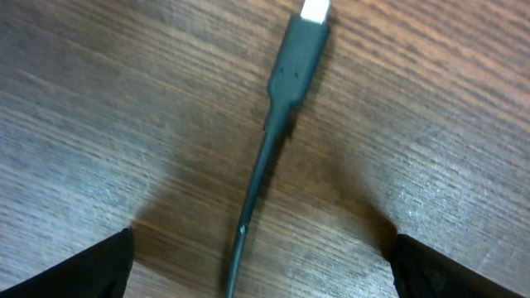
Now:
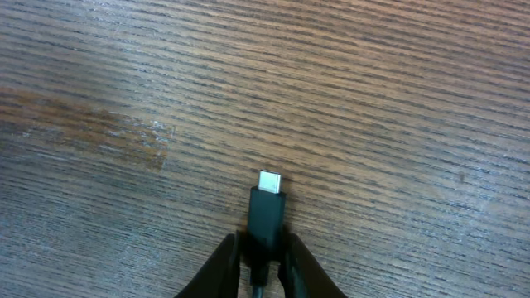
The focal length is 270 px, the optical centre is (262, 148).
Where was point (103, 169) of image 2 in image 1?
out of view
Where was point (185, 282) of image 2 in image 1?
[177, 134]
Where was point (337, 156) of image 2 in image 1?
[381, 10]
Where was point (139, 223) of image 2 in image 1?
[136, 52]
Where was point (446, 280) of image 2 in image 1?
[459, 172]
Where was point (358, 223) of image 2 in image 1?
[386, 94]
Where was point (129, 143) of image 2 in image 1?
out of view
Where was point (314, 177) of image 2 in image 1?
[350, 30]
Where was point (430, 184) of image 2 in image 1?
[471, 61]
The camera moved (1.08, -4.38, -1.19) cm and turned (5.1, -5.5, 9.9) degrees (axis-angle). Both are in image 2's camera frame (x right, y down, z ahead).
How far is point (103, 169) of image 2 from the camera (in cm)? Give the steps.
In image 1: out of view, so can't triangulate
Depth by eye: about 9.8 cm
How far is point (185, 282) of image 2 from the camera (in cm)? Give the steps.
In image 1: (177, 134)
Lens distortion: small
Without the rotation = (177, 134) rotated by (-5.1, 5.5, -9.9) degrees = (205, 170)
Disparity in y = 170 - 282 = -112 px
Pixels from centre = 170 - 148 = 22 px
Depth = (focal length * move down - pixels from centre * move ahead) / disparity = (270 * (-4.38) - 22 * (-1.19)) / (-112) = (-1182.6 - (-26.18)) / (-112) = -1156.42 / (-112) = 10.3 cm
